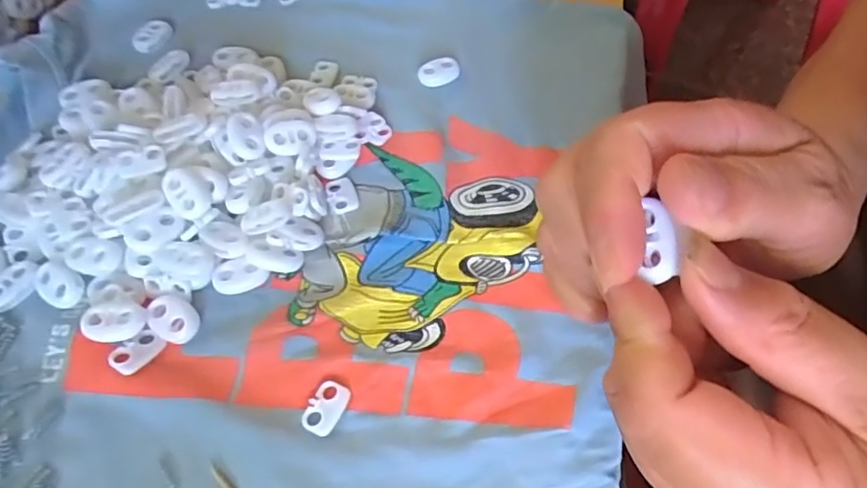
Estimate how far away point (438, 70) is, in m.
0.298
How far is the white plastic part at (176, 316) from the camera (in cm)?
22.5
